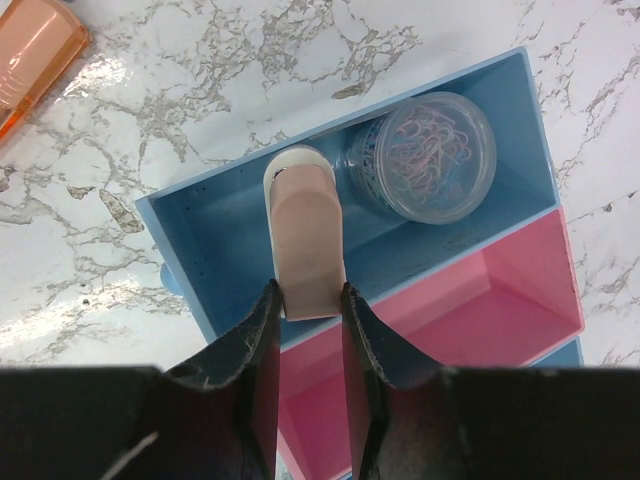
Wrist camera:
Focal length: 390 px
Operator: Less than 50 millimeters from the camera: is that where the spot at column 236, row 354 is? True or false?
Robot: False
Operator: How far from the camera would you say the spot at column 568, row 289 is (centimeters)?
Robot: About 20.1 centimeters from the camera.
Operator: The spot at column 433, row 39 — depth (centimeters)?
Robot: Its depth is about 22.4 centimeters.
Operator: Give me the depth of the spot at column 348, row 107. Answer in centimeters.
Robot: It's 21.8 centimeters away.
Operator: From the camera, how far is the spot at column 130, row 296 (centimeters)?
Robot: About 20.4 centimeters from the camera.
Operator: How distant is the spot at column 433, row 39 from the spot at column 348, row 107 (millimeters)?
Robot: I get 65 millimeters.
